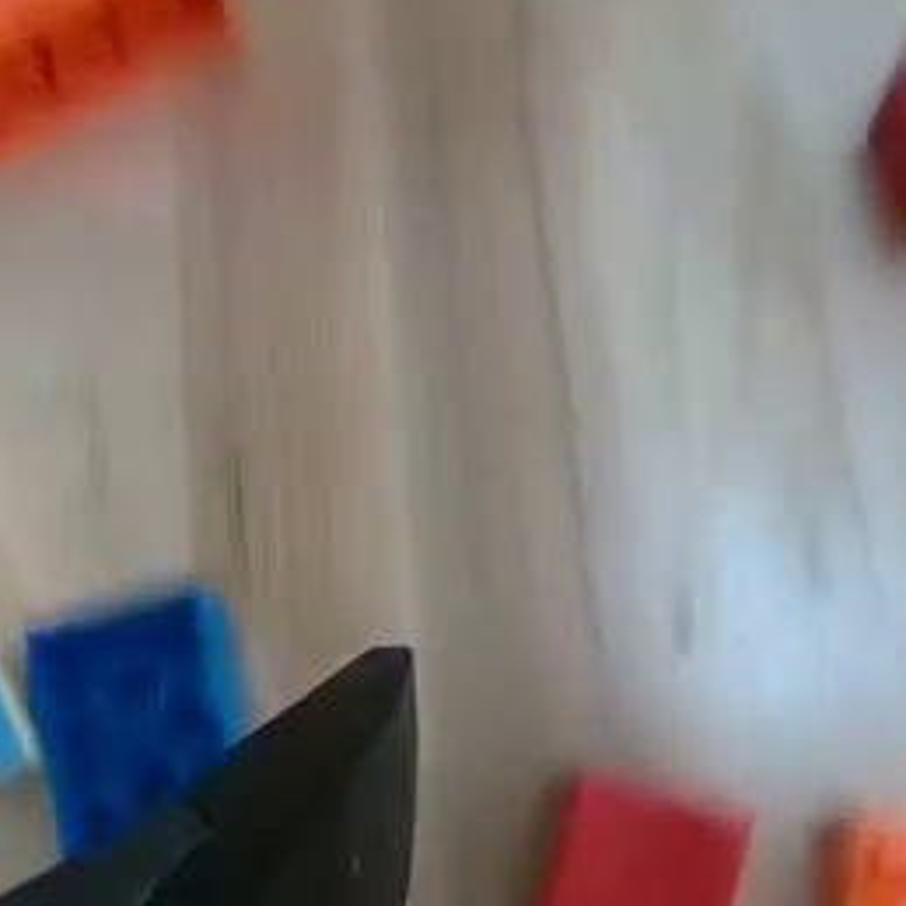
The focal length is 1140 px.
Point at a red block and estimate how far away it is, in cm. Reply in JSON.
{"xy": [638, 890], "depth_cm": 18.0}
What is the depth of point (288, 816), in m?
0.070
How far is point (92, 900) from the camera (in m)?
0.060
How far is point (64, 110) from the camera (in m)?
0.245
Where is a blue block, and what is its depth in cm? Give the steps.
Location: (134, 662)
Edges: (39, 744), (246, 692)
Size in pixels = sqrt((246 - 39)^2 + (744 - 692)^2) = 213 px
Actual size: about 3.6 cm
Distance = focal length * actual size / size in pixels = 1140 * 3.6 / 213 = 19.3 cm
